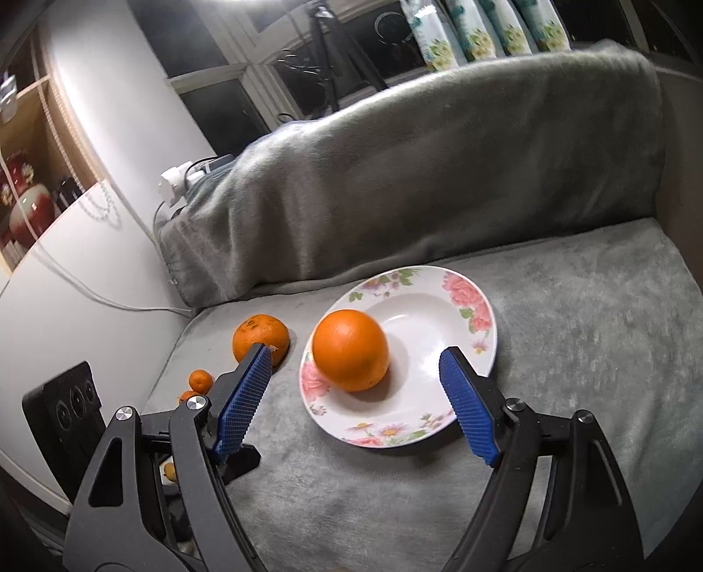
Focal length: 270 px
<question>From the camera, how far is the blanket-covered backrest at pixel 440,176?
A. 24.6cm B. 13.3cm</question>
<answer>A. 24.6cm</answer>
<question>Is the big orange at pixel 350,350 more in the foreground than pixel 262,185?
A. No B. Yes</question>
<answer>B. Yes</answer>
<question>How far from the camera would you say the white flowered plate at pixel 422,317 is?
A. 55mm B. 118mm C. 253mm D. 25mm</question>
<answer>C. 253mm</answer>
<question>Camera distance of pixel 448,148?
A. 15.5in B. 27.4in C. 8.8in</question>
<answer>C. 8.8in</answer>
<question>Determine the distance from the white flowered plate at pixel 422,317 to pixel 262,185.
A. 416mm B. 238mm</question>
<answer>B. 238mm</answer>
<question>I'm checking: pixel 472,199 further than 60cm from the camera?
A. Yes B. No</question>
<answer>B. No</answer>
